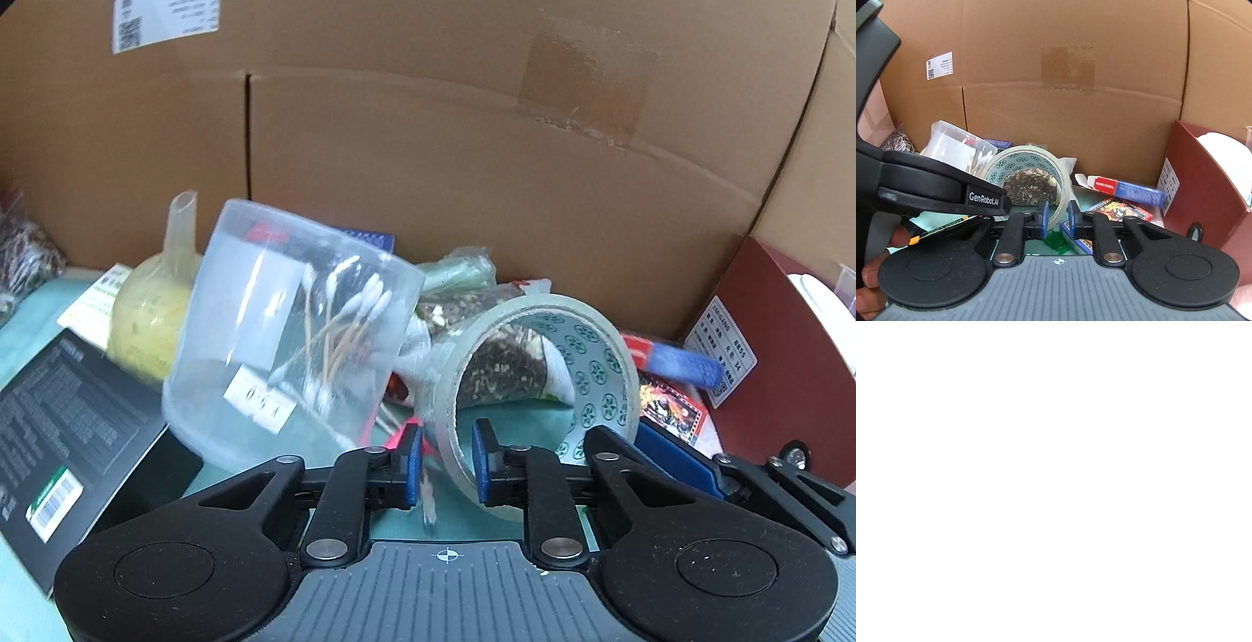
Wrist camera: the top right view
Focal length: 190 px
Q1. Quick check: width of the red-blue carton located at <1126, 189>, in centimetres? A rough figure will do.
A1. 2 centimetres

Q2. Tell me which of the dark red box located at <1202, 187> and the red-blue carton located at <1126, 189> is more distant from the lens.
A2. the red-blue carton

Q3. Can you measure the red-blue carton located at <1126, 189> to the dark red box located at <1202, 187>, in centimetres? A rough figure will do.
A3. 10 centimetres

